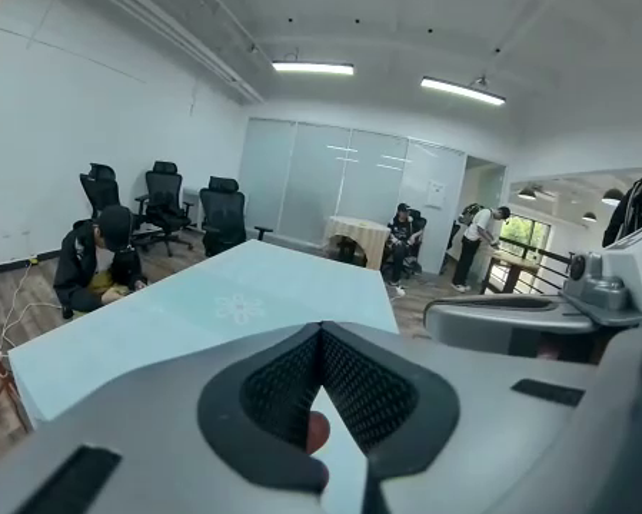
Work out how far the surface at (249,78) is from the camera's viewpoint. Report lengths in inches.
Around 120.9 in.
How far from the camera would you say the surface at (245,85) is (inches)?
I'd estimate 109.2 in.
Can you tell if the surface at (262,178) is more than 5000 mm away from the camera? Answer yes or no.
no
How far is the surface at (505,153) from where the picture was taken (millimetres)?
Roughly 3151 mm.
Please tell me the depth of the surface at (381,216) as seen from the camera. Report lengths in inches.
The camera is 148.9 in from the surface at (381,216).
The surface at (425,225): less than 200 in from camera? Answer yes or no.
yes
